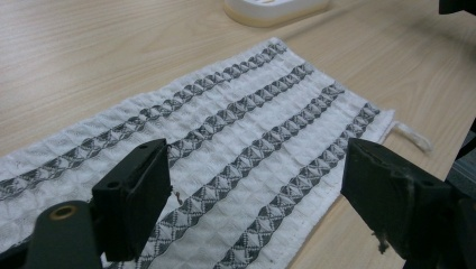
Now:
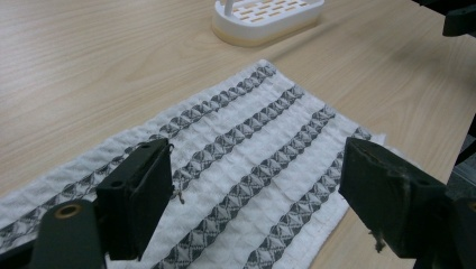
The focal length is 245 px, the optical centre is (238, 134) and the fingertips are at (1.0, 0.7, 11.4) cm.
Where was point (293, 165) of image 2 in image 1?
[303, 133]
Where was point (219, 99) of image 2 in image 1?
[231, 71]
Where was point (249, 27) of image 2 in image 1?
[261, 6]
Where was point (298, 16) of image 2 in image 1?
[308, 0]
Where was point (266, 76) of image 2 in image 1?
[277, 53]
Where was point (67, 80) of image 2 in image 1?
[82, 50]
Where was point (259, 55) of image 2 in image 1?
[271, 35]
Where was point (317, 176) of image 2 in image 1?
[326, 144]
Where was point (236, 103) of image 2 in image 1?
[247, 75]
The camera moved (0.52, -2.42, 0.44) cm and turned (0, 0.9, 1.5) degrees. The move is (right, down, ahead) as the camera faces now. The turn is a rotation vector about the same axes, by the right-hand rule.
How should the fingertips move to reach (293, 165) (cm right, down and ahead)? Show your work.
Match in image 1: (303, 133)
Lens distortion: small
Without the rotation = (303, 133) rotated by (0, -0.9, -1.5) degrees = (299, 131)
Parallax in y = 131 - 165 = -34 px
Pixels from centre = 131 - 134 = -3 px
Depth = (focal length * move down - pixels from centre * move ahead) / parallax = (245 * (-2.42) - (-3) * 0.44) / (-34) = (-592.9 - (-1.32)) / (-34) = -591.58 / (-34) = 17.4 cm
Right of the camera = (x - centre x) * depth / focal length = (293 - 238) * 17.4 / 245 = 3.9 cm
Down from the camera = (y - centre y) * depth / focal length = (165 - 134) * 17.4 / 245 = 2.2 cm
Offset = (right, down, depth) - fingertips = (3.9, 2.2, 17.4) - (1.0, 0.7, 11.4) = (2.9, 1.5, 6.0) cm
If I closed now, would that point be between the fingertips? no
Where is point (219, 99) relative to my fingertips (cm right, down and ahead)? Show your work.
Match in image 1: (231, 71)
Lens distortion: small
Without the rotation = (231, 71) rotated by (0, -0.9, -1.5) degrees = (225, 71)
Parallax in y = 71 - 99 = -28 px
Pixels from centre = 71 - 134 = -63 px
Depth = (focal length * move down - pixels from centre * move ahead) / parallax = (245 * (-2.42) - (-63) * 0.44) / (-28) = (-592.9 - (-27.72)) / (-28) = -565.18 / (-28) = 20.2 cm
Right of the camera = (x - centre x) * depth / focal length = (219 - 238) * 20.2 / 245 = -1.6 cm
Down from the camera = (y - centre y) * depth / focal length = (99 - 134) * 20.2 / 245 = -2.9 cm
Offset = (right, down, depth) - fingertips = (-1.6, -2.9, 20.2) - (1.0, 0.7, 11.4) = (-2.6, -3.6, 8.8) cm
If I closed now, would that point be between the fingertips? no
